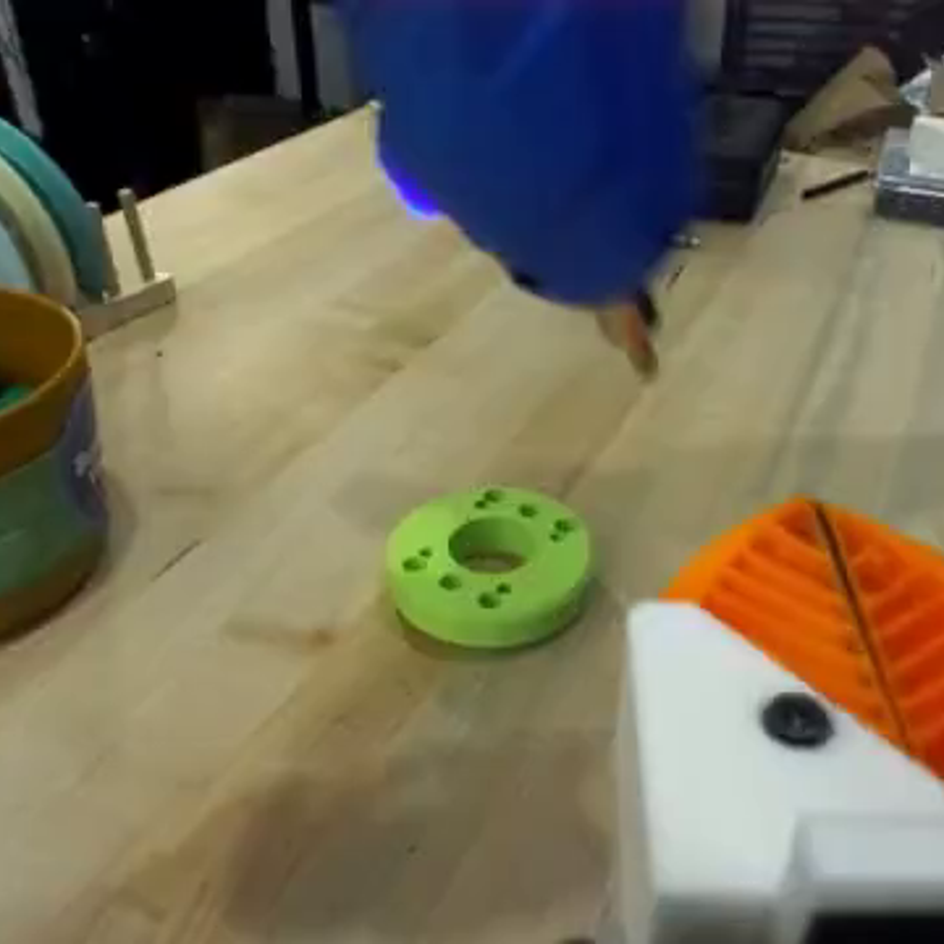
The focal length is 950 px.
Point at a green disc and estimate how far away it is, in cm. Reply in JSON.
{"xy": [486, 549], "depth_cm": 42.6}
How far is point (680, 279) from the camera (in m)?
0.689
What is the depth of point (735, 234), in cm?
76.3
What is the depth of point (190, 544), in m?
0.427
